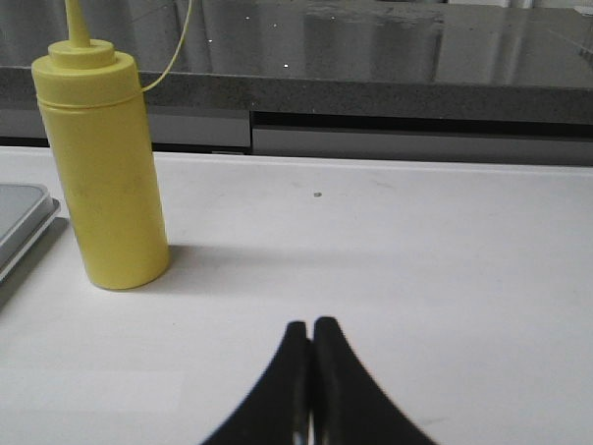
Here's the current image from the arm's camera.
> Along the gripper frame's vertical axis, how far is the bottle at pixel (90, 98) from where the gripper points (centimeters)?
The gripper should go 4.0 cm up.
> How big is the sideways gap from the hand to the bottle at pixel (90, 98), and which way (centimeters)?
From here, 13.4 cm to the left.
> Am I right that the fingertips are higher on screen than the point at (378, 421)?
Yes.
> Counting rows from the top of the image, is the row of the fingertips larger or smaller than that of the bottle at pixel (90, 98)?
The row number is larger for the fingertips.
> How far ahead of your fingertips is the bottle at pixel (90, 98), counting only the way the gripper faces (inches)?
The bottle at pixel (90, 98) is 7.7 in ahead.
